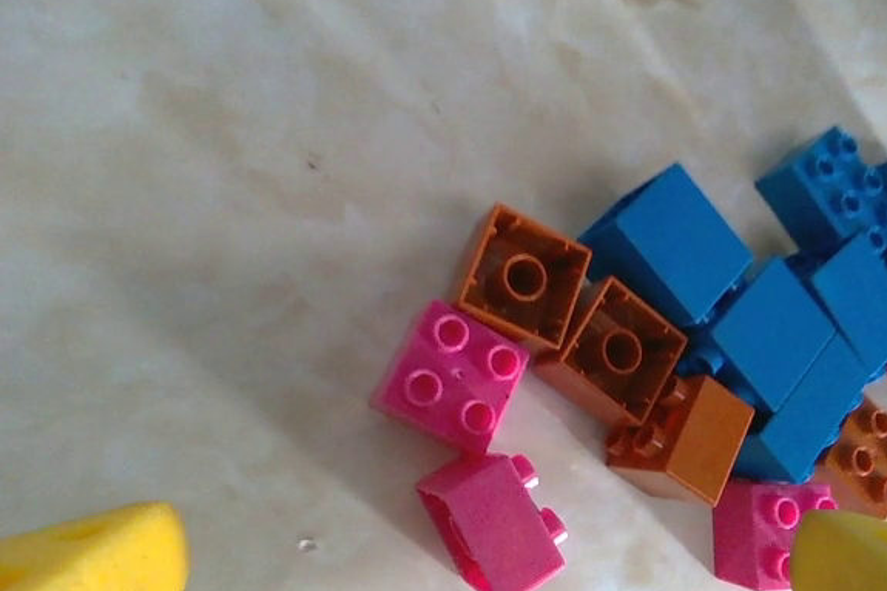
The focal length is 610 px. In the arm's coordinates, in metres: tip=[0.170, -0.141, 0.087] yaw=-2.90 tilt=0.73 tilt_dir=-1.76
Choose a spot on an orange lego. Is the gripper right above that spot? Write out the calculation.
Orange lego: at (681, 457)
Spot straight below the gripper: (385, 493)
Gap right in the image ≈ 0.074 m
Gap up in the image ≈ 0.011 m
Image right, in the arm's axes = (cos(yaw), sin(yaw)) = (cos(-2.90), sin(-2.90)) = (-0.971, -0.239)
Image up, in the arm's axes = (-sin(yaw), cos(yaw)) = (0.239, -0.971)
Move = gap right * image right + gap up * image up = 0.074 * (-0.971, -0.239) + 0.011 * (0.239, -0.971) = (-0.069, -0.028) m
New position = tip + move = (0.170, -0.141) + (-0.069, -0.028) = (0.101, -0.169) m
Distance to move = sqrt((-0.069)^2 + (-0.028)^2) = 0.074 m
Lined up (within 0.02 m)? 0.074 >= 0.02, so no
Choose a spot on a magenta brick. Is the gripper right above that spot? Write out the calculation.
Magenta brick: at (454, 372)
Spot straight below the gripper: (385, 493)
Gap right in the image ≈ 0.013 m
Gap up in the image ≈ 0.033 m
Image right, in the arm's axes = (cos(yaw), sin(yaw)) = (cos(-2.90), sin(-2.90)) = (-0.971, -0.239)
Image up, in the arm's axes = (-sin(yaw), cos(yaw)) = (0.239, -0.971)
Move = gap right * image right + gap up * image up = 0.013 * (-0.971, -0.239) + 0.033 * (0.239, -0.971) = (-0.005, -0.035) m
New position = tip + move = (0.170, -0.141) + (-0.005, -0.035) = (0.165, -0.176) m
Distance to move = sqrt((-0.005)^2 + (-0.035)^2) = 0.035 m
Lined up (within 0.02 m)? 0.035 >= 0.02, so no
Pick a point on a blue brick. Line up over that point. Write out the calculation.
Blue brick: at (824, 195)
Spot straight below the gripper: (385, 493)
Gap right in the image ≈ 0.151 m
Gap up in the image ≈ 0.102 m
Image right, in the arm's axes = (cos(yaw), sin(yaw)) = (cos(-2.90), sin(-2.90)) = (-0.971, -0.239)
Image up, in the arm's axes = (-sin(yaw), cos(yaw)) = (0.239, -0.971)
Move = gap right * image right + gap up * image up = 0.151 * (-0.971, -0.239) + 0.102 * (0.239, -0.971) = (-0.122, -0.135) m
New position = tip + move = (0.170, -0.141) + (-0.122, -0.135) = (0.048, -0.276) m
Distance to move = sqrt((-0.122)^2 + (-0.135)^2) = 0.182 m
Lined up before moving (within 0.02 m)? 0.182 >= 0.02, so no
